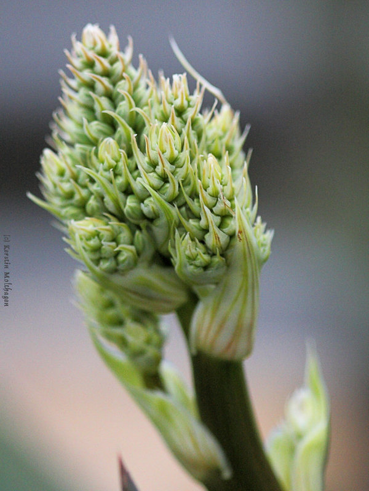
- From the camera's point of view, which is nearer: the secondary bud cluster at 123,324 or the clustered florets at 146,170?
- The clustered florets.
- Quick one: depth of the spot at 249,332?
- Approx. 155 mm.
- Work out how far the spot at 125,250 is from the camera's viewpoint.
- Approx. 143 mm.
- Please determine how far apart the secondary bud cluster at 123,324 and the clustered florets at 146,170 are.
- Approx. 43 mm.
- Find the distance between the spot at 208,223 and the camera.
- Approx. 138 mm.
